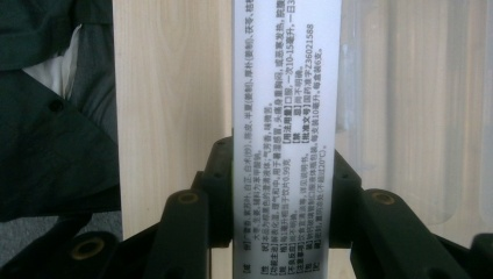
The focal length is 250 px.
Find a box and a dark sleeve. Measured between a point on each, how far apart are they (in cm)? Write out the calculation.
Box: at (285, 116), depth ~ 7.0 cm
Dark sleeve: at (52, 144), depth ~ 33.4 cm
Offset in the image plane ~ 26.8 cm
Depth offset = 33.4 - 7.0 = 26.4 cm
Distance = sqrt(offset in the image plane**2 + depth offset**2) = sqrt(26.8**2 + 26.4**2) = 37.6 cm
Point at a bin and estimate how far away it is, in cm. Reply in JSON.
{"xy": [419, 116], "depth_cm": 29.5}
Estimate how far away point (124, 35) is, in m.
0.26
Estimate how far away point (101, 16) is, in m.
0.34
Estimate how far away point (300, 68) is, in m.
0.07
